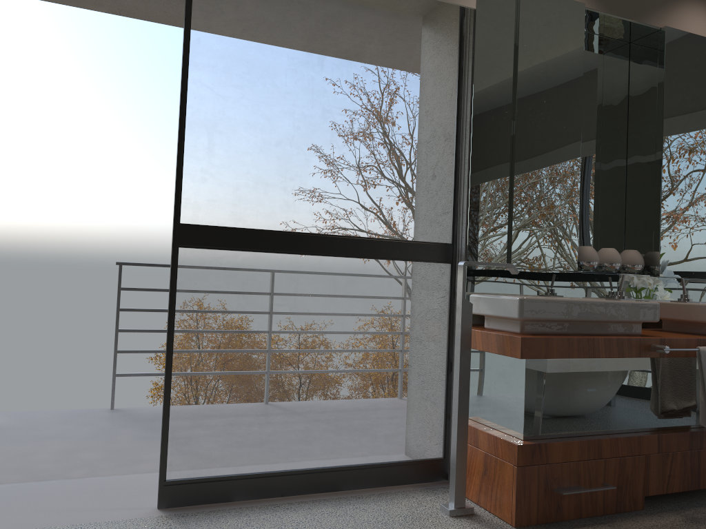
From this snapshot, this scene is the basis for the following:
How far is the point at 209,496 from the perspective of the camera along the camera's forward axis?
237 centimetres

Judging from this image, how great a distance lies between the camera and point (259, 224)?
4842 millimetres

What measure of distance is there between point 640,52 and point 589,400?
2036 millimetres

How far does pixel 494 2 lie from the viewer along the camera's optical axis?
2.83 meters

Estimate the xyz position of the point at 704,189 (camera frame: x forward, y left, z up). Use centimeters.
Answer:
(332, -191, 37)

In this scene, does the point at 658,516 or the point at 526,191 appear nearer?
the point at 658,516

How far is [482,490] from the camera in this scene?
2.46 m

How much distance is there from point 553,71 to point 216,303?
9.80ft

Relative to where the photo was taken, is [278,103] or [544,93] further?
[278,103]

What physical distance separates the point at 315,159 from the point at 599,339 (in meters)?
3.03

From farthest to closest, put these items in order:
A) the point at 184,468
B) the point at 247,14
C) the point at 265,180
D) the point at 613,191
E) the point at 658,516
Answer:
the point at 247,14 > the point at 184,468 > the point at 265,180 > the point at 613,191 > the point at 658,516

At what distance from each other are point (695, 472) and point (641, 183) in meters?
1.50

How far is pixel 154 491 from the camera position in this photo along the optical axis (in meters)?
2.48

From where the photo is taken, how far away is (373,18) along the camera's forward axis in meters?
7.76

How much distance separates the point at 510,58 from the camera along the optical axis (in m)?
2.86

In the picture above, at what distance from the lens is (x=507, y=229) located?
2.84 meters

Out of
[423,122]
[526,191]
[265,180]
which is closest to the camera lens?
[526,191]

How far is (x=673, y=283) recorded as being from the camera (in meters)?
3.25

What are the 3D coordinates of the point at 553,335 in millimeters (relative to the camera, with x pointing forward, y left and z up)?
(2465, -810, -310)

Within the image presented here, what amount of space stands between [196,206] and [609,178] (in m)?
3.03

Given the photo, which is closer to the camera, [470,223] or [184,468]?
[470,223]

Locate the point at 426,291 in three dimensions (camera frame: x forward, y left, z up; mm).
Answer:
(6956, -835, -372)

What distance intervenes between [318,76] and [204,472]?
4454mm
